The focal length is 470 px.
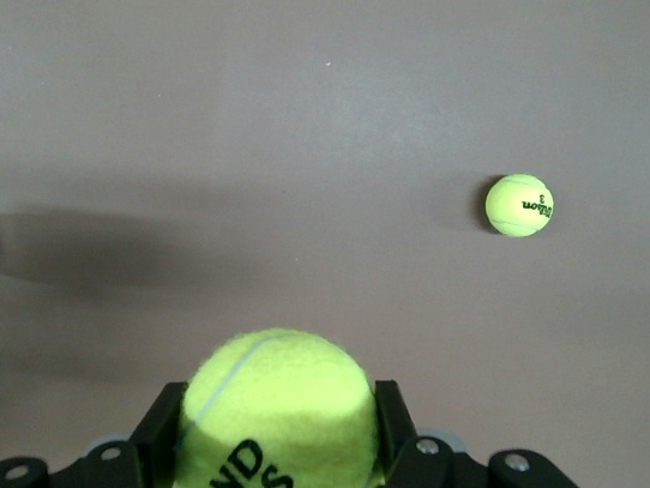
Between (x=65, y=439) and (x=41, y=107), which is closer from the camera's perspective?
(x=41, y=107)

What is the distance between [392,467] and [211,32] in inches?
18.88

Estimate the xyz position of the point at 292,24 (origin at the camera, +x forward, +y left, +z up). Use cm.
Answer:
(48.4, 3.5, 23.3)

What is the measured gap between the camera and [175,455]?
0.136 m

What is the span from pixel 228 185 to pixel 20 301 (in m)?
0.270

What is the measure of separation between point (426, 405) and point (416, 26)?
444 mm

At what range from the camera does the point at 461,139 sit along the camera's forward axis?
52.4 cm

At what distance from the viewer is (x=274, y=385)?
125 mm

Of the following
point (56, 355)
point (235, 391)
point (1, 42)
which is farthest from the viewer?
point (56, 355)

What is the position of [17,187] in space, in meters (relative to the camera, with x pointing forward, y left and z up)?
(0.489, 0.334, 0.061)

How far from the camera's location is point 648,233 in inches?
22.23

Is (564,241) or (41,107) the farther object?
(564,241)

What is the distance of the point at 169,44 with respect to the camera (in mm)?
476

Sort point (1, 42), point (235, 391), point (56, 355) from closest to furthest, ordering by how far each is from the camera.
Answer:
point (235, 391) → point (1, 42) → point (56, 355)

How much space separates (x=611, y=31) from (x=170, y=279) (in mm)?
567

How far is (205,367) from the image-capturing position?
0.139m

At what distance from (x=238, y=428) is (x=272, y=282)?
1.366ft

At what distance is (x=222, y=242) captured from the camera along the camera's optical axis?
52.1 cm

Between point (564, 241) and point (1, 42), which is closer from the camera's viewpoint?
point (1, 42)

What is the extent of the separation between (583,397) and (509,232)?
262 mm

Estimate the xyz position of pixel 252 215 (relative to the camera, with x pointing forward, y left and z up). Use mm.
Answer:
(518, 81, 32)

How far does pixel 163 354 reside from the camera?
53.9cm

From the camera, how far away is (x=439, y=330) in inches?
22.23
